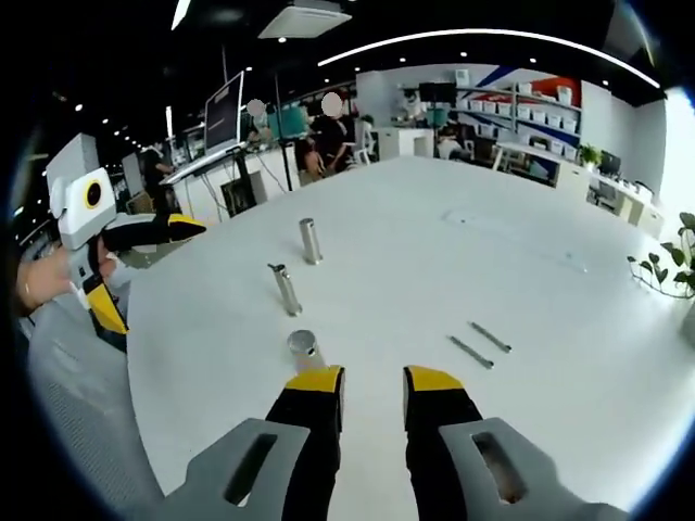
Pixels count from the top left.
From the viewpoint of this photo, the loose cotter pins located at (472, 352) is 186 millimeters away.
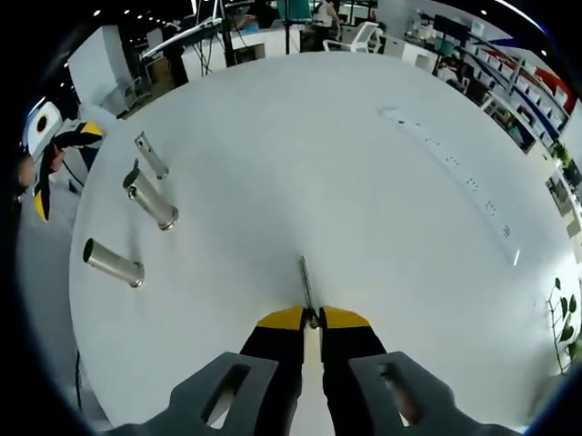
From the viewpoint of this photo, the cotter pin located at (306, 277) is 132 millimeters away.
